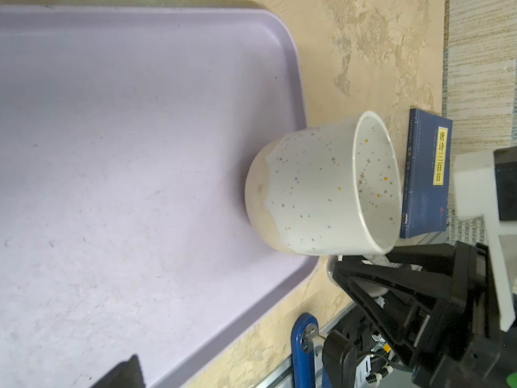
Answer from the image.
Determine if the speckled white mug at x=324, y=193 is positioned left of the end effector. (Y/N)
N
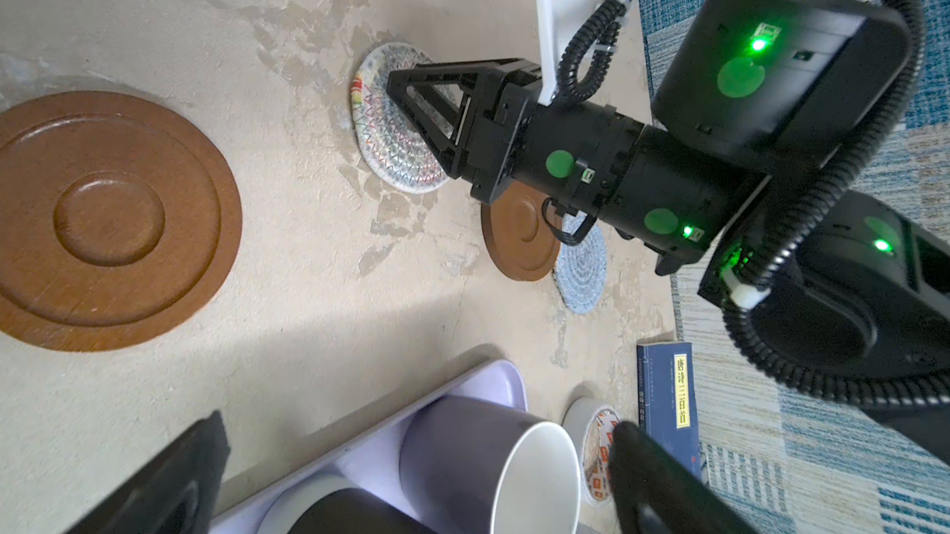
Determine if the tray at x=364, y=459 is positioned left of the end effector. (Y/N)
Y
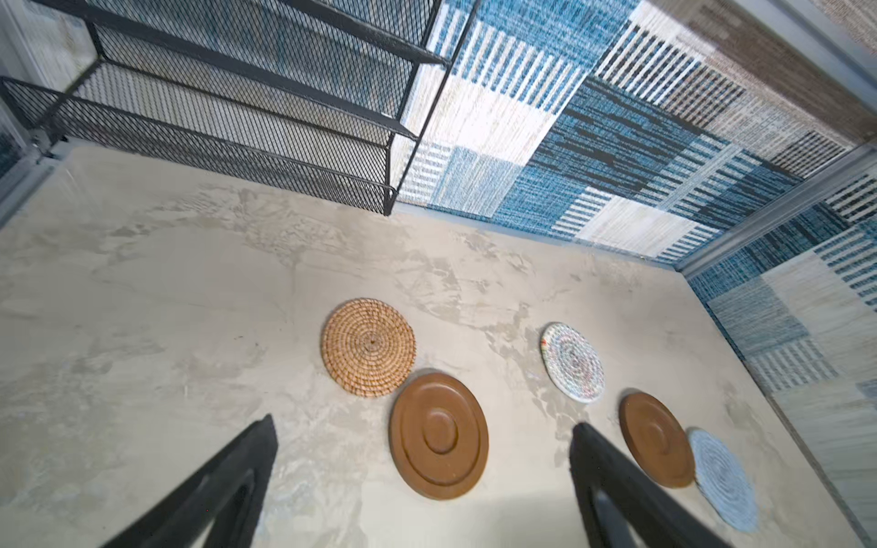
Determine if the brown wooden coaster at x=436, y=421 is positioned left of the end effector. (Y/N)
N
